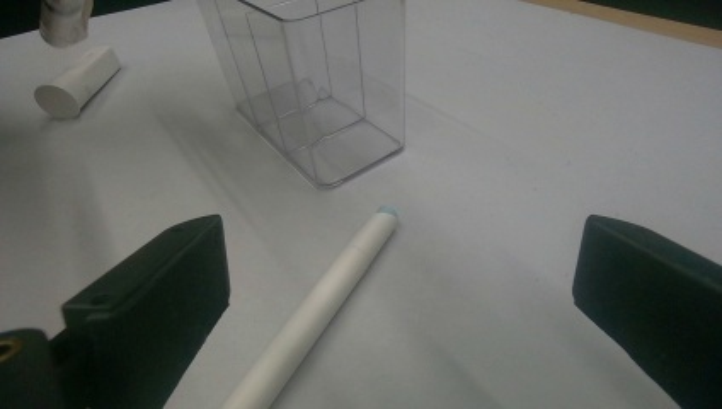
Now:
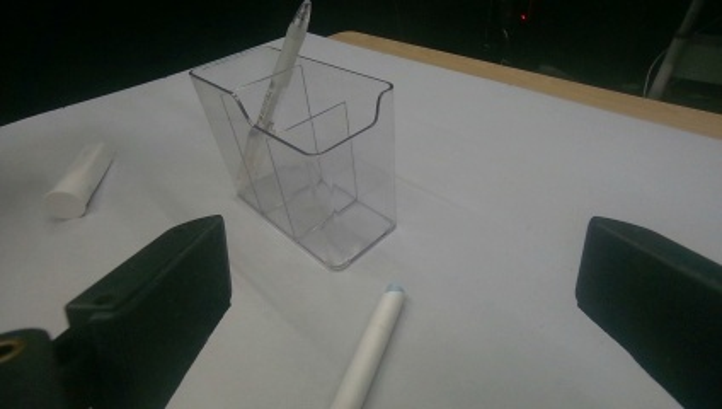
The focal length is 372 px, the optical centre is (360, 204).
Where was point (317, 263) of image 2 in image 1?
[306, 180]
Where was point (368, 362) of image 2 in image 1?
[336, 284]
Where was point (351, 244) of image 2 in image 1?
[344, 159]
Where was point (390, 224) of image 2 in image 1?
[397, 145]
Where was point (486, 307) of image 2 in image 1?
[494, 244]
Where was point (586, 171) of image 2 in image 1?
[652, 106]
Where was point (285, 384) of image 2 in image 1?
[241, 299]
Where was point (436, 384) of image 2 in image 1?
[415, 320]
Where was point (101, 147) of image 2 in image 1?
[107, 52]
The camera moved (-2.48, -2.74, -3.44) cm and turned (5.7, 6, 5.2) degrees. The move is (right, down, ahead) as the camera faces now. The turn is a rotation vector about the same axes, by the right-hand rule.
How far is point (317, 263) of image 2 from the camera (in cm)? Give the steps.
Same point in image 1: (306, 180)
Lens distortion: small
Without the rotation = (306, 180) rotated by (-5.7, -6, -5.2) degrees = (265, 224)
Shift in x = 265 − 317 = -52 px
Pixels from centre = 265 − 360 = -95 px
Depth = (focal length × move right − pixels from centre × move ahead) ÷ shift = (372 × (-2.48) − (-95) × (-3.44)) ÷ (-52) = (-922.56 − 326.8) ÷ (-52) = -1249.36 ÷ (-52) = 24.0 cm
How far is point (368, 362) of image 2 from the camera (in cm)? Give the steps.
Same point in image 1: (336, 284)
Lens distortion: small
Without the rotation = (336, 284) rotated by (-5.7, -6, -5.2) degrees = (305, 329)
Shift in x = 305 − 368 = -63 px
Pixels from centre = 305 − 360 = -55 px
Depth = (focal length × move right − pixels from centre × move ahead) ÷ shift = (372 × (-2.48) − (-55) × (-3.44)) ÷ (-63) = (-922.56 − 189.2) ÷ (-63) = -1111.76 ÷ (-63) = 17.6 cm
